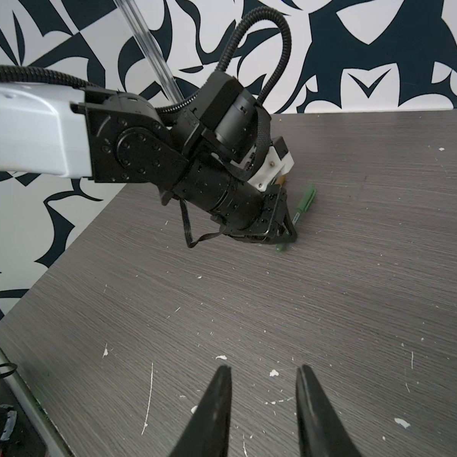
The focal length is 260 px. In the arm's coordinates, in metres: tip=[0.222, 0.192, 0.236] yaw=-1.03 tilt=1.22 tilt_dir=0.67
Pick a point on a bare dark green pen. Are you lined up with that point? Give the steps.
Bare dark green pen: at (302, 206)
Where the gripper would land if it went straight down: (340, 438)
Offset right in the image ≈ -0.002 m
Offset up in the image ≈ 0.301 m
Image right, in the arm's axes = (cos(yaw), sin(yaw)) = (cos(-1.03), sin(-1.03)) = (0.515, -0.857)
Image up, in the arm's axes = (-sin(yaw), cos(yaw)) = (0.857, 0.515)
Move = offset right · image right + offset up · image up = -0.002 · (0.515, -0.857) + 0.301 · (0.857, 0.515) = (0.257, 0.157) m
New position = tip + move = (0.222, 0.192) + (0.257, 0.157) = (0.479, 0.349) m
Distance to move = √(0.257² + 0.157²) = 0.301 m
Lined up (within 0.02 m)? 0.301 ≥ 0.02, so no
